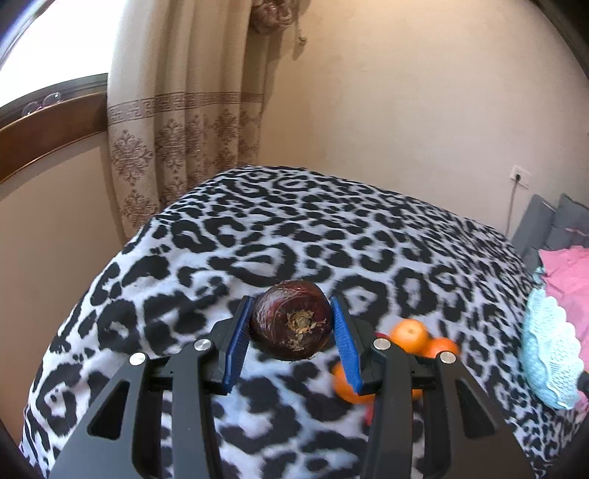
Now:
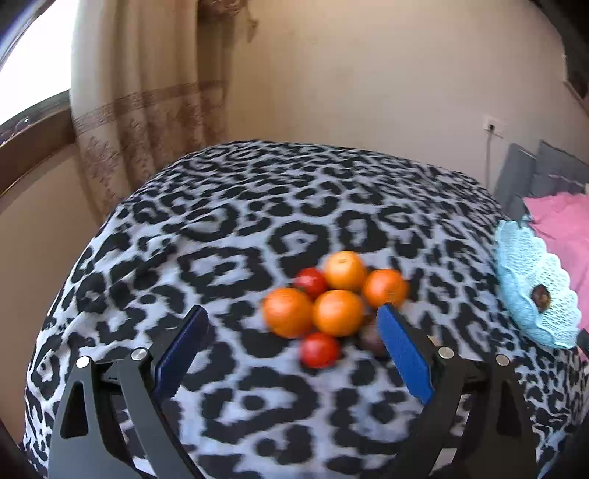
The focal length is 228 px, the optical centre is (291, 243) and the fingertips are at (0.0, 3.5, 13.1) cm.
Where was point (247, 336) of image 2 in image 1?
[312, 401]
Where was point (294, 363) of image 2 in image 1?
[358, 425]
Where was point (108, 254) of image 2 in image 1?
[140, 280]
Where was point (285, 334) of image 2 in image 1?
[355, 401]
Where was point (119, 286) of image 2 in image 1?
[156, 327]
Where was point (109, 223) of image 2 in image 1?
[143, 241]
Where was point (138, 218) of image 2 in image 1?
[179, 242]
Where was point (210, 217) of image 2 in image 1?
[266, 258]
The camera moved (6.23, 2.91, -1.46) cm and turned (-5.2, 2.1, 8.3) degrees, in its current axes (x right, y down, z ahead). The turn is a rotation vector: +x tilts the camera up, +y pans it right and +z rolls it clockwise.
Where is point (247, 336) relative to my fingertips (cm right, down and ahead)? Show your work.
Same point in image 1: (312, 401)
Lens distortion: too large to triangulate
Depth by eye ≈ 16.8 cm
Right of the camera ≈ -3.5 cm
Down from the camera ≈ 7.4 cm
From the fingertips = (right, down, depth) - fingertips = (-3.5, 7.4, 16.8) - (0.0, 3.5, 13.1) = (-3.5, 3.9, 3.7) cm
Between the fingers? no
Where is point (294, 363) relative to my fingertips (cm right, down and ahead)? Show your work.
Same point in image 1: (358, 425)
Lens distortion: too large to triangulate
Depth by eye ≈ 15.4 cm
Right of the camera ≈ 0.2 cm
Down from the camera ≈ 9.0 cm
From the fingertips = (right, down, depth) - fingertips = (0.2, 9.0, 15.4) - (0.0, 3.5, 13.1) = (0.2, 5.5, 2.3) cm
Between the fingers? no
